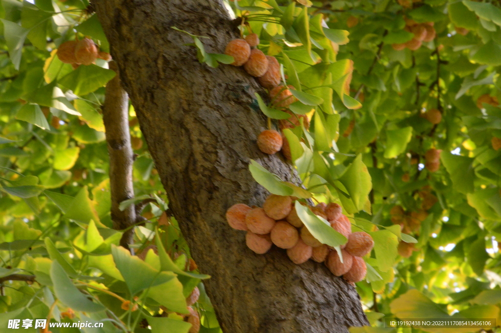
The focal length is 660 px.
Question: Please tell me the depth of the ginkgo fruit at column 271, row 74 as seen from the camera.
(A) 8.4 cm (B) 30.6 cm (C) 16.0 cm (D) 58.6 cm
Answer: D

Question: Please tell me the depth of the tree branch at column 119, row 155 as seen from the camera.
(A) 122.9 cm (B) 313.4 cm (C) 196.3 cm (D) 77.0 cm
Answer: D

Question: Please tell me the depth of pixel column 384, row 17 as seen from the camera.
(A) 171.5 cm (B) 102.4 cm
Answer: B

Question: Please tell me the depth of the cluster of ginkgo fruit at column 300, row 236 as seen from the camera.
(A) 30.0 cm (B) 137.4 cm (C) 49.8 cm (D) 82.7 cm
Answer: C

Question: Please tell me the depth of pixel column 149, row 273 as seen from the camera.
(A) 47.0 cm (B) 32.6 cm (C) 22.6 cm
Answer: A

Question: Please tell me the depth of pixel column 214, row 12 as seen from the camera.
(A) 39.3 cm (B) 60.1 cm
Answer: B

